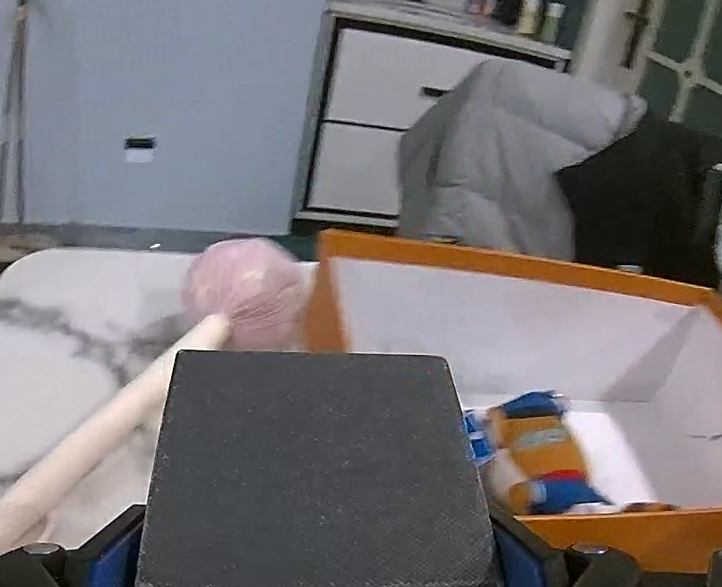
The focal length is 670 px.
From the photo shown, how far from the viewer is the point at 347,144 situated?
1955 mm

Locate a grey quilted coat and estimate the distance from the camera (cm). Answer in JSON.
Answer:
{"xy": [499, 161], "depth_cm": 97.6}

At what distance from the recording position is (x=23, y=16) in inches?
55.32

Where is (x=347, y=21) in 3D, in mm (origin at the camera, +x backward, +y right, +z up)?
(-1759, -31, 758)

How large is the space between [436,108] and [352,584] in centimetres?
104.3

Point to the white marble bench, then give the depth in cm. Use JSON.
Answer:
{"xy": [33, 369], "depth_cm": 39.8}

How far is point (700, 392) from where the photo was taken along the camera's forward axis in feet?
1.45

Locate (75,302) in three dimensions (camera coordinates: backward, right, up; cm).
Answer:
(-46.9, -21.3, -0.4)

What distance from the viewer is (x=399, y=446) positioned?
0.14 metres

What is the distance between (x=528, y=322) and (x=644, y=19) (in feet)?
5.54

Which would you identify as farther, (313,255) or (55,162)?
(313,255)

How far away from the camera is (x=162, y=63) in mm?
1655

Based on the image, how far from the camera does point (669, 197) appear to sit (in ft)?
2.86

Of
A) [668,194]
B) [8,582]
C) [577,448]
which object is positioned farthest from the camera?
[668,194]

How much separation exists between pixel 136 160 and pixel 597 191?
4.337 feet

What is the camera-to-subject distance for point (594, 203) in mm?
922

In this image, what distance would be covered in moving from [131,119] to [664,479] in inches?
65.21

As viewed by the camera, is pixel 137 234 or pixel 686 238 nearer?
pixel 686 238

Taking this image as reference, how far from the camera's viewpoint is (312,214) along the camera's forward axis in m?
2.07
